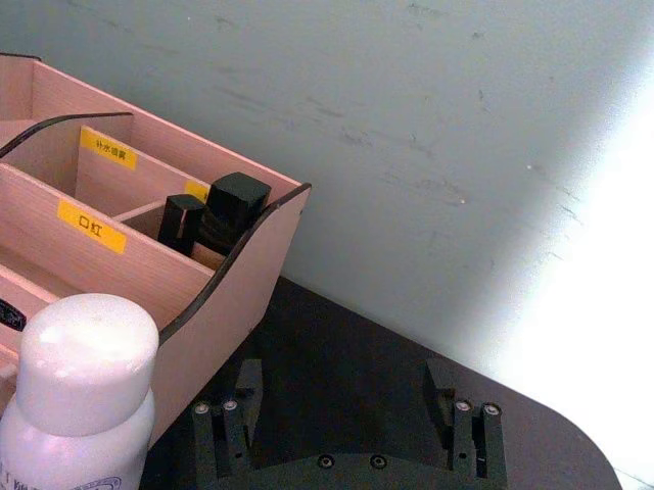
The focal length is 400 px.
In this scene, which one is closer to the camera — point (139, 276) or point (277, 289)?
point (139, 276)

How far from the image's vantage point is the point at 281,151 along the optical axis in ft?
1.353

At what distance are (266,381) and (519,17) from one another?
1.146 feet

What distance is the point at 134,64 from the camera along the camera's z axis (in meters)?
0.424

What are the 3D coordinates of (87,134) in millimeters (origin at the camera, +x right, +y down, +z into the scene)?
(-174, -82, 292)

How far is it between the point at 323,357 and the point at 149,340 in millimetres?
249

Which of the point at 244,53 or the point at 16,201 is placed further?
the point at 244,53

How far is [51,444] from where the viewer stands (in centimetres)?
11.2

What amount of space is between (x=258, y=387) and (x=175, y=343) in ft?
0.229

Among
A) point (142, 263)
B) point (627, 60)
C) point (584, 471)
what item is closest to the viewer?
point (142, 263)

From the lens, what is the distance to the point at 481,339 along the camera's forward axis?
0.424m

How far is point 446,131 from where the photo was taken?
14.26 inches

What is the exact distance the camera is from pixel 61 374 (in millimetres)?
104

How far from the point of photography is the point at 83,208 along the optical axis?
0.779 feet

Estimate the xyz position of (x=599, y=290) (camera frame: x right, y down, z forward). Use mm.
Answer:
(258, 42, 374)

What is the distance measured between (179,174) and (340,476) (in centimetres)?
23.4

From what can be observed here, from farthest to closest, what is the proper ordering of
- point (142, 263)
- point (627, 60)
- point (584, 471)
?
point (584, 471), point (627, 60), point (142, 263)

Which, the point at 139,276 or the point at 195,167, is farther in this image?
the point at 195,167

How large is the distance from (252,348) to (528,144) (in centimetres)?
29.4

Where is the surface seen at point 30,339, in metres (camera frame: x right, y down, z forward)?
(-0.079, 0.025, 0.107)

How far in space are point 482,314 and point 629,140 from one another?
201 mm

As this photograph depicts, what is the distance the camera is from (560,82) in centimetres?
32.5

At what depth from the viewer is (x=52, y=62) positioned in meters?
0.452
